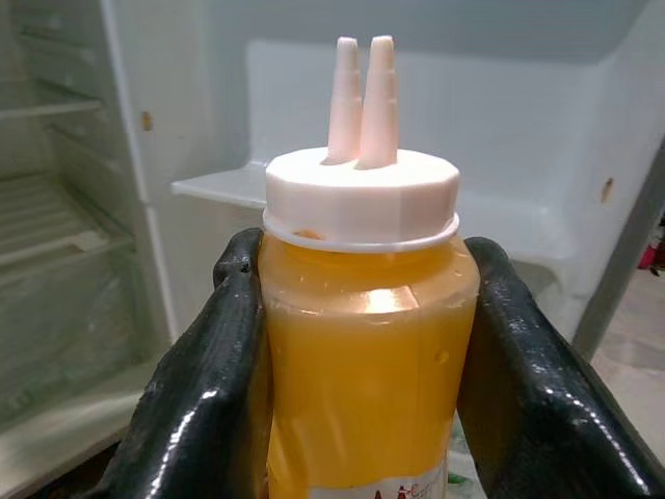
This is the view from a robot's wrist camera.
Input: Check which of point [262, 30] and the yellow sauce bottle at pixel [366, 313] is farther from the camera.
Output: Out of point [262, 30] and the yellow sauce bottle at pixel [366, 313], the one further from the camera is point [262, 30].
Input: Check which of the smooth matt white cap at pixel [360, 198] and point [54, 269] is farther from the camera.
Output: Out of the smooth matt white cap at pixel [360, 198] and point [54, 269], the one further from the camera is point [54, 269].
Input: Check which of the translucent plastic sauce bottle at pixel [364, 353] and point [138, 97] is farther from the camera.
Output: Out of the translucent plastic sauce bottle at pixel [364, 353] and point [138, 97], the one further from the camera is point [138, 97].
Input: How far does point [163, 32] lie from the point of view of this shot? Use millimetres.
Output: Relative to the camera, point [163, 32] sits at a depth of 323 millimetres.
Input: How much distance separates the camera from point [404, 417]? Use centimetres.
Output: The estimated depth of point [404, 417] from the camera is 7.1 centimetres.
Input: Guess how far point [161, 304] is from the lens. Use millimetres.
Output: The camera is separated from point [161, 304] by 401 millimetres.
